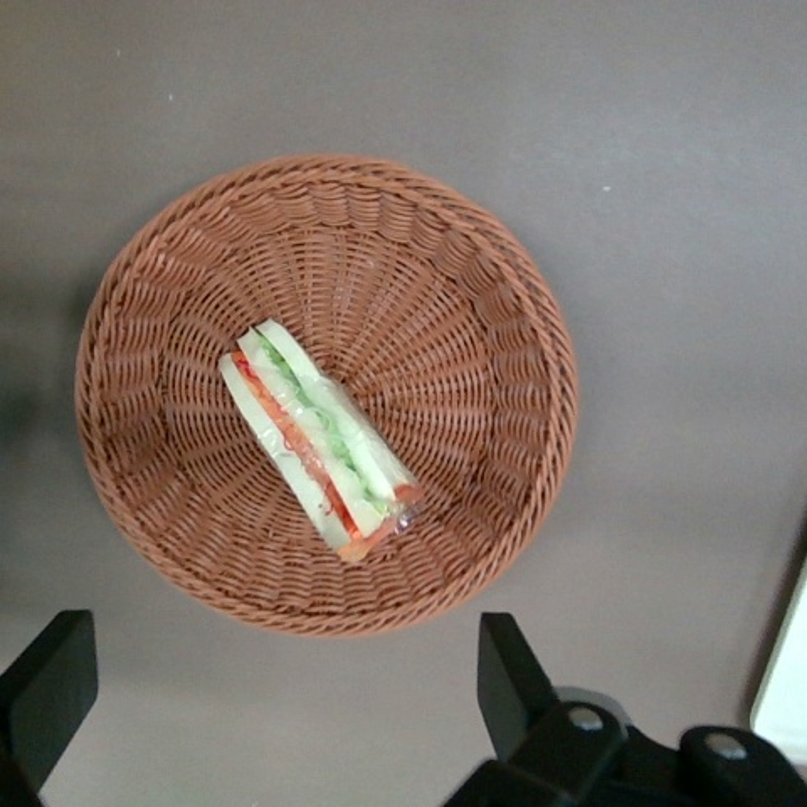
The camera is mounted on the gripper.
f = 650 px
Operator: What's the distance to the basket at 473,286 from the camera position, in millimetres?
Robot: Approx. 386 mm.
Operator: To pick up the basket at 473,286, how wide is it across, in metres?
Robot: Approx. 0.292 m.
